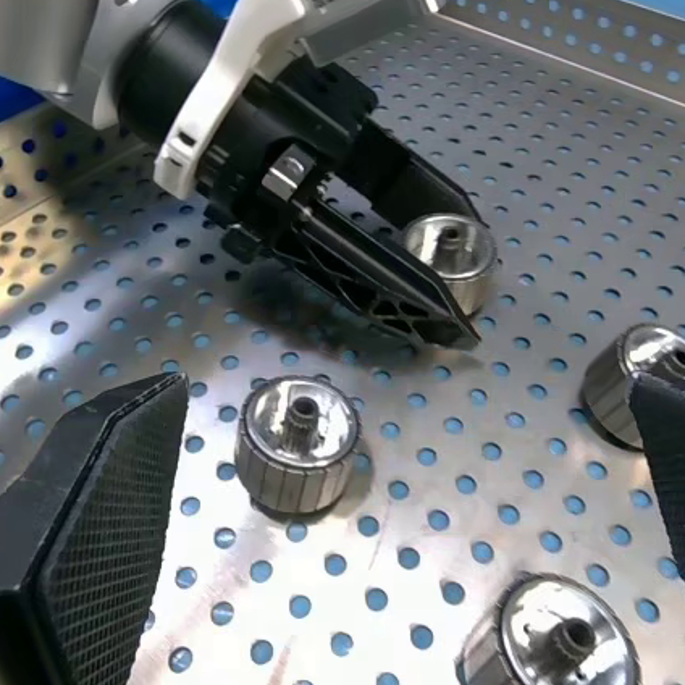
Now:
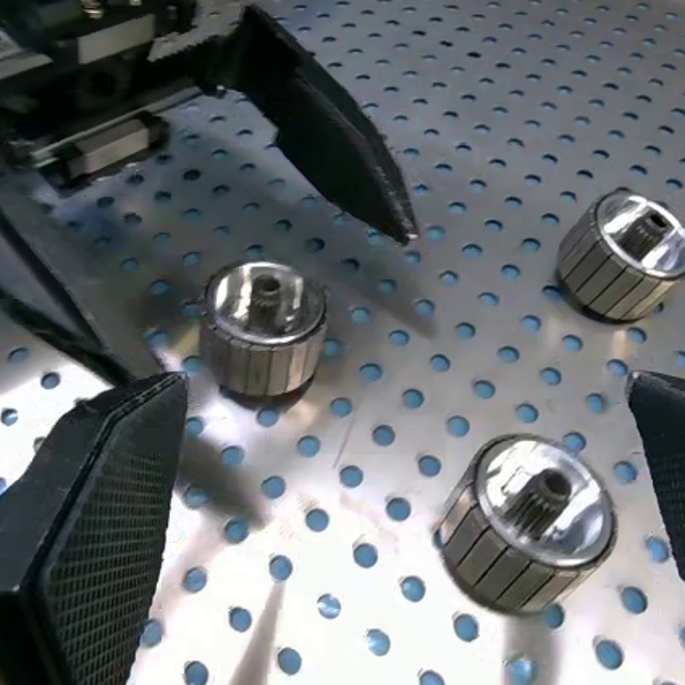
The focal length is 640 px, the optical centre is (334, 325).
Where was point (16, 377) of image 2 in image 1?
hidden
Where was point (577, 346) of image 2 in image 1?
[601, 473]
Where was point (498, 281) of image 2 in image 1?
[525, 401]
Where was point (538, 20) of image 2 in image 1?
[568, 132]
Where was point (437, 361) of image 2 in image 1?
[463, 481]
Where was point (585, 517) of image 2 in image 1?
[609, 675]
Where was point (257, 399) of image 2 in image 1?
[288, 515]
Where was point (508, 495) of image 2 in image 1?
[531, 635]
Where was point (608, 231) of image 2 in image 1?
[634, 360]
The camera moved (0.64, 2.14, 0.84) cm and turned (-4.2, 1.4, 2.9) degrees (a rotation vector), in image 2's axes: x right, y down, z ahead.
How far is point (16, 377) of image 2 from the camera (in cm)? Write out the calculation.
Same point in image 1: hidden, so can't triangulate
Estimated depth ≈ 19.0 cm
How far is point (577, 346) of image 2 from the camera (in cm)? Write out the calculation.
Same point in image 1: (601, 473)
Lens distortion: small
Corrected for the turn = (601, 473) rotated by (4.2, -1.4, -2.9) degrees = (585, 410)
Shift in y = 410 − 346 = 64 px
Pixels from centre = 410 − 325 = 85 px
Depth = (focal length × move down − pixels from centre × move ahead) / shift = (640 × 2.14 − 85 × 0.84) / 64 = (1369.6 − 71.4) / 64 = 1298.2 / 64 = 20.3 cm
